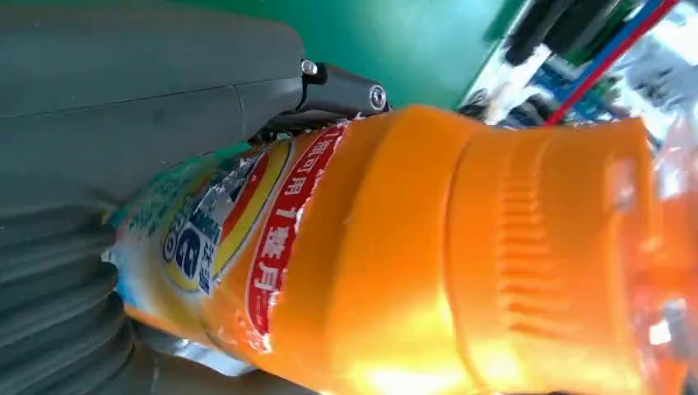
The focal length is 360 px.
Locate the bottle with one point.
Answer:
(427, 255)

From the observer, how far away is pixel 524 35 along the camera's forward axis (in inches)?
26.79
